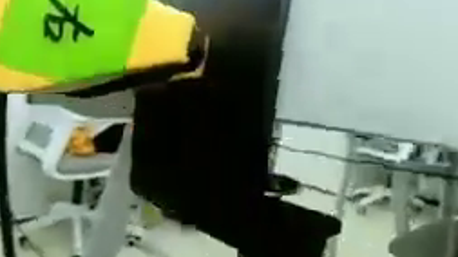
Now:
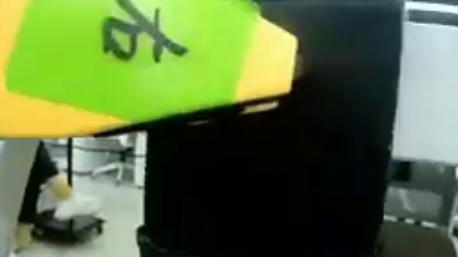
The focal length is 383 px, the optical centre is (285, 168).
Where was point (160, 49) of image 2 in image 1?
[77, 33]
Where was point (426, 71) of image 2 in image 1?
[311, 36]
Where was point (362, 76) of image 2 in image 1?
[250, 46]
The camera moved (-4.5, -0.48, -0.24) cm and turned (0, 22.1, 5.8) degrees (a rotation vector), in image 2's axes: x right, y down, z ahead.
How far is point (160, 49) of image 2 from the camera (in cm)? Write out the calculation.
Same point in image 1: (77, 33)
Lens distortion: too large to triangulate
Depth ≈ 4.4 cm
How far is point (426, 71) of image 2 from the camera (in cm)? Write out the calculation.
Same point in image 1: (311, 36)
Lens distortion: too large to triangulate
Depth ≈ 6.0 cm
